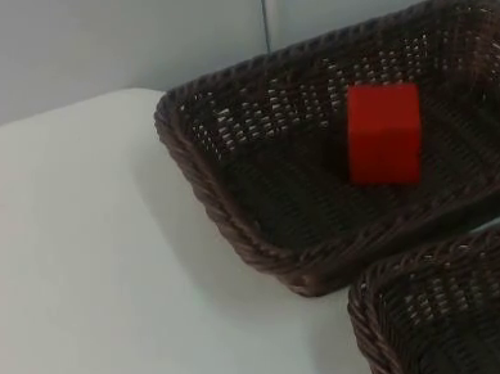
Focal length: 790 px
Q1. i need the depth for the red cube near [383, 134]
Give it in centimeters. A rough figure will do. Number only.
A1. 53

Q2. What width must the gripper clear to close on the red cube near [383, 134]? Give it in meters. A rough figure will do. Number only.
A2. 0.05

